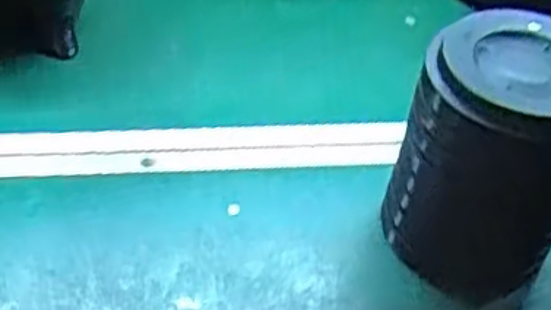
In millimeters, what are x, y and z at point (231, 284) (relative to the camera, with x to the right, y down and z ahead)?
(-31, 91, 609)

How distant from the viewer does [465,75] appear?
581 mm

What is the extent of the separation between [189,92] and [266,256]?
1.004 feet

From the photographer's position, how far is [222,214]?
658mm

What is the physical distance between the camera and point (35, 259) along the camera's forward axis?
59.8cm

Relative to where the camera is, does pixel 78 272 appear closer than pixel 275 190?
Yes

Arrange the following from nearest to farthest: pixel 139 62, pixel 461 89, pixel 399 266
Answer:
1. pixel 461 89
2. pixel 399 266
3. pixel 139 62

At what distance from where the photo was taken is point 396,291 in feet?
2.027

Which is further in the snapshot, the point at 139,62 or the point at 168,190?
the point at 139,62

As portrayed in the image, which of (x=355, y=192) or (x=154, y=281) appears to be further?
(x=355, y=192)

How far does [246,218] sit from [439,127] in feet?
0.513

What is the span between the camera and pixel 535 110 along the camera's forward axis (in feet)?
1.832

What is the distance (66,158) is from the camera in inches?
26.45

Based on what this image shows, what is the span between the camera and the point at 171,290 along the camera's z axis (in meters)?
0.598

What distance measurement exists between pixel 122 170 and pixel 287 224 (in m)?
0.137

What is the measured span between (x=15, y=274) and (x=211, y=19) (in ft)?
1.226

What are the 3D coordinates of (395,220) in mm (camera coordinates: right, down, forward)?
(94, 51, 692)

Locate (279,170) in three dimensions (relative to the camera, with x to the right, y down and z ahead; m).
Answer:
(0.003, 0.012, 0.704)

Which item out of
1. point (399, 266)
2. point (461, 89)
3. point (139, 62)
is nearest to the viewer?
point (461, 89)

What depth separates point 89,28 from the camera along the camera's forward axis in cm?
80.0

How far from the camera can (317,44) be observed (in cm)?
92.4

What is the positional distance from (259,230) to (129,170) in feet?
0.380

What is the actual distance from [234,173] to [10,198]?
0.176 m
